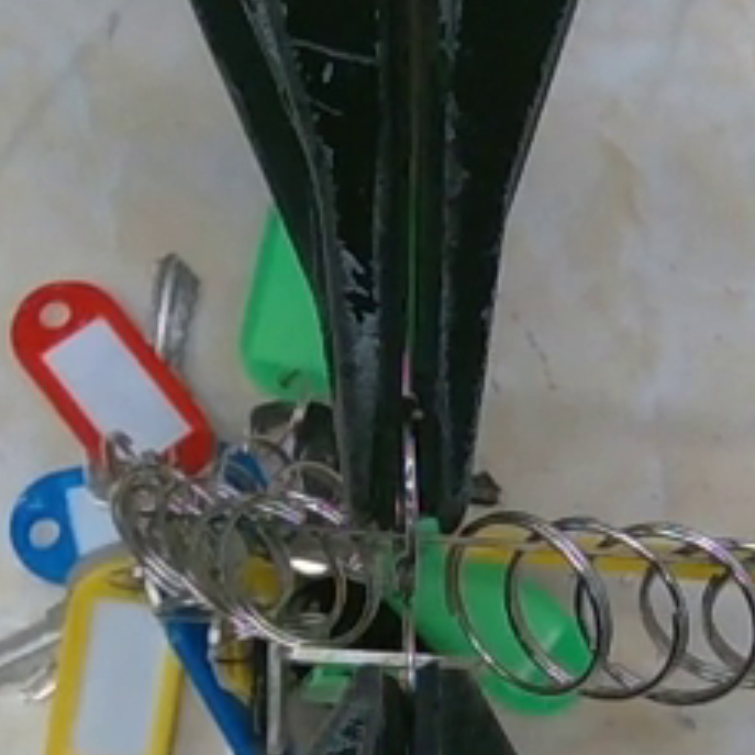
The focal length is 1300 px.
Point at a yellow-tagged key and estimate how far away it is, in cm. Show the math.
Location: (120, 677)
Edge pixels: (57, 683), (175, 700)
Size in pixels = √((175 − 57)² + (700 − 683)²) = 119 px
True size ≈ 2.2 cm
Depth = focal length × true size / size in pixels = 1300 × 2.2 / 119 = 24.0 cm
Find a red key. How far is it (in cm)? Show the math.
Location: (84, 354)
Edge pixels: (63, 420), (152, 353)
Size in pixels = √((152 − 63)² + (420 − 353)²) = 111 px
True size ≈ 2.2 cm
Depth = focal length × true size / size in pixels = 1300 × 2.2 / 111 = 25.8 cm
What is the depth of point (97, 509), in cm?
24.7
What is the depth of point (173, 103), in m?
0.265
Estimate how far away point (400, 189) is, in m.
0.128
